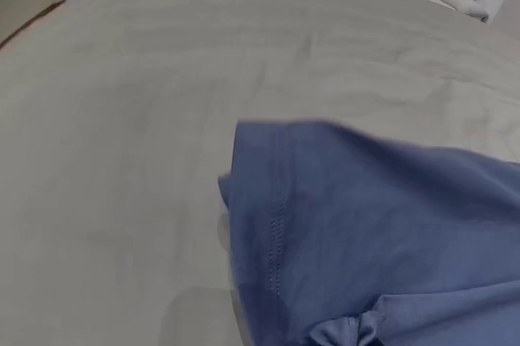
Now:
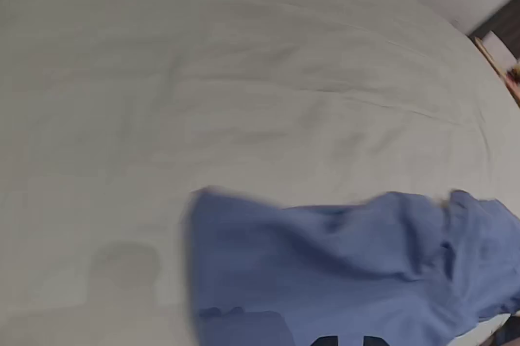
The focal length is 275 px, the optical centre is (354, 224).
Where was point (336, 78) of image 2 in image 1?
[453, 73]
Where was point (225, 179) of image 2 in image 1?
[369, 128]
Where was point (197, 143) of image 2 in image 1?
[337, 99]
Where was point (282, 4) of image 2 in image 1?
[387, 19]
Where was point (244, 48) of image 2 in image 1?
[365, 43]
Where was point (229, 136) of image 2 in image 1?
[368, 98]
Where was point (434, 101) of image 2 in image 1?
out of view
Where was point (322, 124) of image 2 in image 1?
[452, 104]
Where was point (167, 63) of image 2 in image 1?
[296, 46]
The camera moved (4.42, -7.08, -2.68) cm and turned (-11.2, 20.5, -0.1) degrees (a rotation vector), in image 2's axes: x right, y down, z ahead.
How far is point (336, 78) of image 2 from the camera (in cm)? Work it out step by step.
Same point in image 1: (453, 73)
Lens distortion: too large to triangulate
Depth by eye ≈ 31.9 cm
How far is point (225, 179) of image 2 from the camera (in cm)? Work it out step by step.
Same point in image 1: (369, 128)
Lens distortion: too large to triangulate
Depth by eye ≈ 19.3 cm
